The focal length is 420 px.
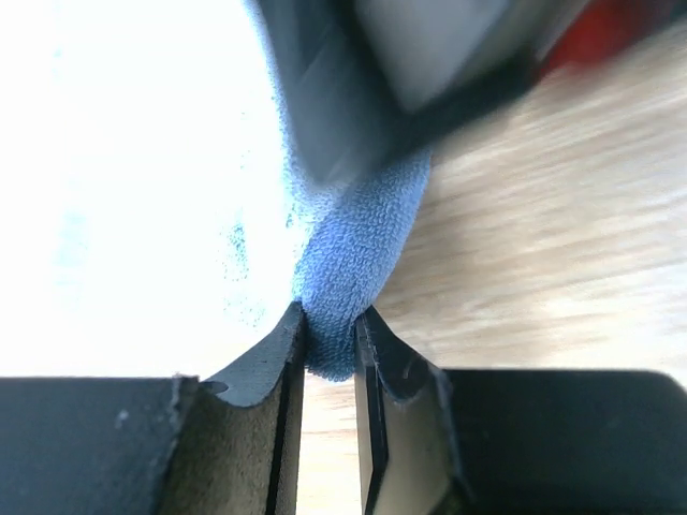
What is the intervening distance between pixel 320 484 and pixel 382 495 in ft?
0.446

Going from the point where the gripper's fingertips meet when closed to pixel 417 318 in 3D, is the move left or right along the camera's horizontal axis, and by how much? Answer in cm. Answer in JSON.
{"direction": "right", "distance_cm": 2.9}

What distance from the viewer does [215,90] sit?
0.152m

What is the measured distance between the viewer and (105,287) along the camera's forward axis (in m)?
0.208

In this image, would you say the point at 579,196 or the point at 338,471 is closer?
the point at 579,196

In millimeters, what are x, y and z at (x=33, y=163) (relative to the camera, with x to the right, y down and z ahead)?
(-153, -47, 205)

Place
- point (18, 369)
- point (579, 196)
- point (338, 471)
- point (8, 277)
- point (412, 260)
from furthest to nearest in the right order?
1. point (18, 369)
2. point (8, 277)
3. point (338, 471)
4. point (412, 260)
5. point (579, 196)

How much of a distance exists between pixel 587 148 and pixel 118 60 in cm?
17.2

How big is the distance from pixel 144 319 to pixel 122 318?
1.6 centimetres

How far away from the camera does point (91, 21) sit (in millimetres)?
166

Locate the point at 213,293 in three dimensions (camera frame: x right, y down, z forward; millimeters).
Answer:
(-55, 14, 177)

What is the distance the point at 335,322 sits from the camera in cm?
13.3

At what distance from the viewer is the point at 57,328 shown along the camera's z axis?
0.779 feet

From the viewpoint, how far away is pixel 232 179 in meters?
0.158

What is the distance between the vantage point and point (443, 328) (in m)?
0.146

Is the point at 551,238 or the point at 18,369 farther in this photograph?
the point at 18,369

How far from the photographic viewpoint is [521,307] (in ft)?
0.439

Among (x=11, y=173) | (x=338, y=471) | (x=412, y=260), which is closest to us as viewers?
(x=412, y=260)

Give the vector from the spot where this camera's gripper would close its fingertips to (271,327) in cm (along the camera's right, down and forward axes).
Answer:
(-2.6, 0.9, 1.9)

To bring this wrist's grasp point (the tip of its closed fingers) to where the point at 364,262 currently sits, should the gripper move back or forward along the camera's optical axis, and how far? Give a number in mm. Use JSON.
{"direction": "back", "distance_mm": 21}

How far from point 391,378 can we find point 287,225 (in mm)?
86

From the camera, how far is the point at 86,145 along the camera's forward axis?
0.612 feet

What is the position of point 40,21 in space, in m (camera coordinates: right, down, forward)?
(-0.130, -0.102, 0.178)

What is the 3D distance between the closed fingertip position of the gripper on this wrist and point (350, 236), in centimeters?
3.4

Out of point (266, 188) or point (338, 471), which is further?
point (338, 471)

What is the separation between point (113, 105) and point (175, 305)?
0.089m

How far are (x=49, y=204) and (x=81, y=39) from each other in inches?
3.27
